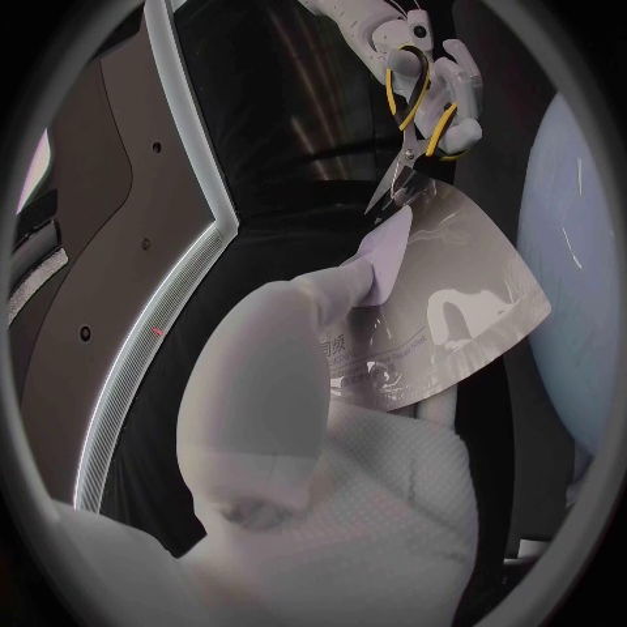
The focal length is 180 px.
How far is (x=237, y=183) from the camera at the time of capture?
1.059 meters

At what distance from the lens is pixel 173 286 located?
0.908 metres

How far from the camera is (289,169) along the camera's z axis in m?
0.979

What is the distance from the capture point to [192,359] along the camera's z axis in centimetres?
76.2

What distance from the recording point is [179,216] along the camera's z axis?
875 mm

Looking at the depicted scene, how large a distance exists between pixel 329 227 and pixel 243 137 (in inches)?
29.13

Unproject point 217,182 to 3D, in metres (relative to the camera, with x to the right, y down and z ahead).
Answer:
(-0.696, -0.743, 1.004)

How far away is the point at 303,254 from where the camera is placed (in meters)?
1.021

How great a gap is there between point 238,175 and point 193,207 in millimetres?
350

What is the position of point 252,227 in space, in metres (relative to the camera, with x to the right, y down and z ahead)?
(-0.497, -0.538, 1.271)

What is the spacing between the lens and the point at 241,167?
982mm

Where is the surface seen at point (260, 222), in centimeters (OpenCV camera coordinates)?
(-42.4, -55.6, 124.1)

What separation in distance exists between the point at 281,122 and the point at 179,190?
2.347 ft

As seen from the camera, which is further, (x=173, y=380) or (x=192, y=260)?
(x=192, y=260)

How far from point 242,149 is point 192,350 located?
1025mm

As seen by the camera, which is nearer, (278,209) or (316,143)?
(316,143)

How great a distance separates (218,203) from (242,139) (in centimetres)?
39.8

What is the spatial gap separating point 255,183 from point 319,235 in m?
0.545

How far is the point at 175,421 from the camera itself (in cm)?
59.9

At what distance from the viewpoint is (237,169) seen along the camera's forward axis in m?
0.989
